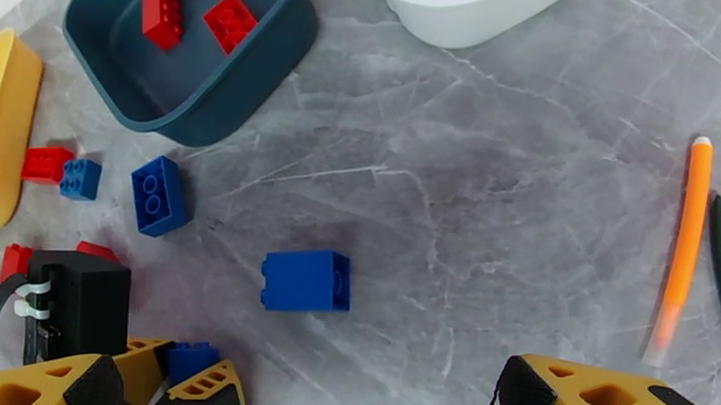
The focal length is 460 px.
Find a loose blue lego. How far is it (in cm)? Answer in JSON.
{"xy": [305, 280], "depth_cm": 22.9}
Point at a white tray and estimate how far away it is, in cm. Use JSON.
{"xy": [465, 25], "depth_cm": 23.5}
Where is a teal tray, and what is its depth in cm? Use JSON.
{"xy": [220, 110], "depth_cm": 28.2}
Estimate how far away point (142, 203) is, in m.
0.307
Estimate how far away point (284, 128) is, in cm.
30.3
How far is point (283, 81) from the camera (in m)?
0.316
